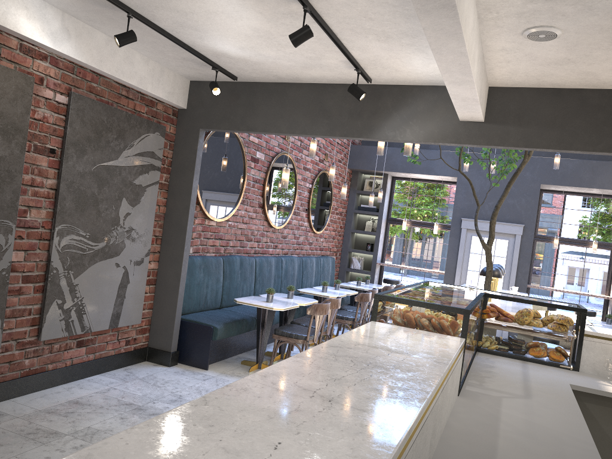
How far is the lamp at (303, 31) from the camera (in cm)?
328.1
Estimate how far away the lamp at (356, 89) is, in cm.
438.7
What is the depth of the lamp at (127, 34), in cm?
378.1
